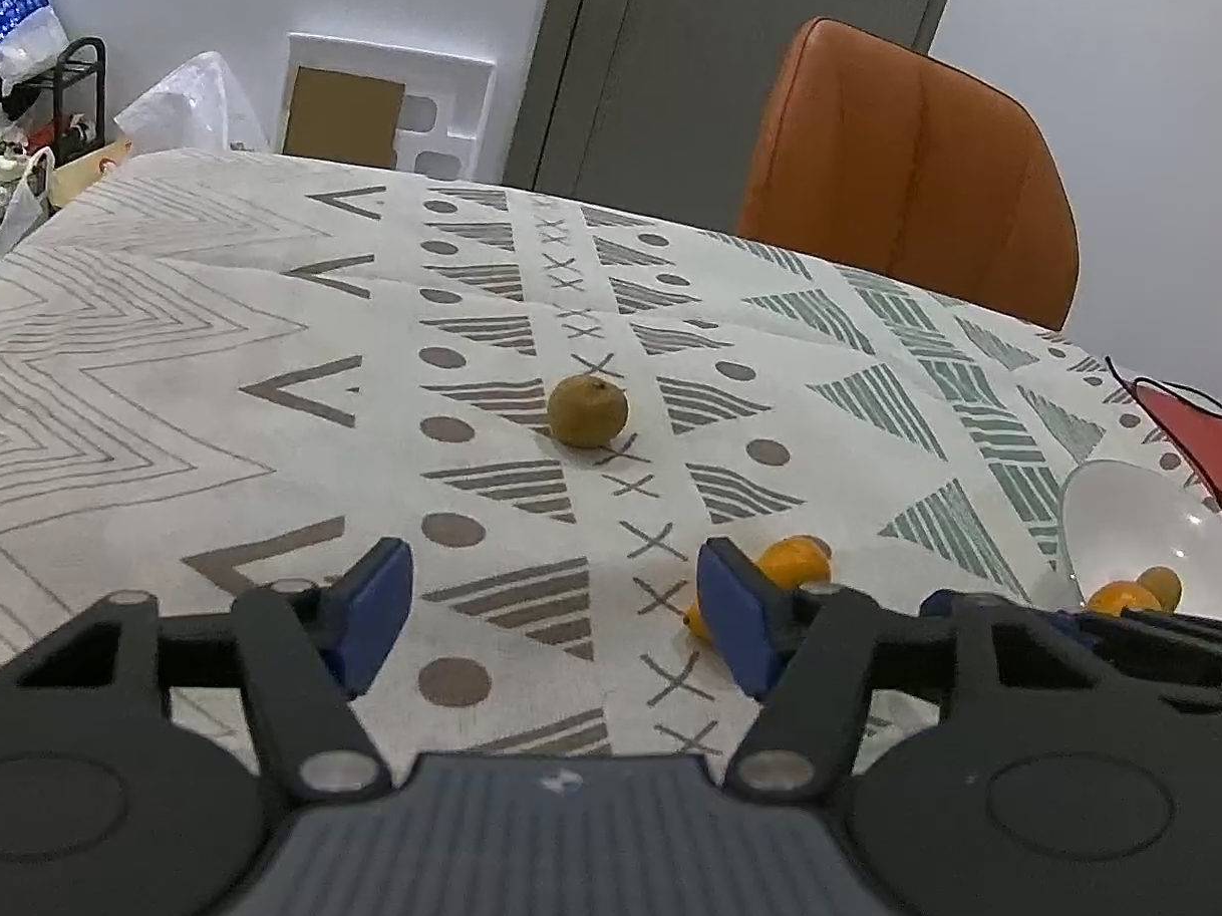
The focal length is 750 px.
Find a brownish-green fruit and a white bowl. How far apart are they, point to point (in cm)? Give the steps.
Brownish-green fruit: pixel (586, 409), depth ≈ 25.5 cm
White bowl: pixel (1127, 519), depth ≈ 27.5 cm
Difference in the image plane ≈ 26.8 cm
Depth difference = 27.5 - 25.5 = 2.0 cm
Straight-line distance = √(difference in the image plane² + depth difference²) = √(26.8² + 2.0²) = 26.9 cm
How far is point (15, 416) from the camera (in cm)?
19.9
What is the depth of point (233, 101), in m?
1.345
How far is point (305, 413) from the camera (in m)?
0.239
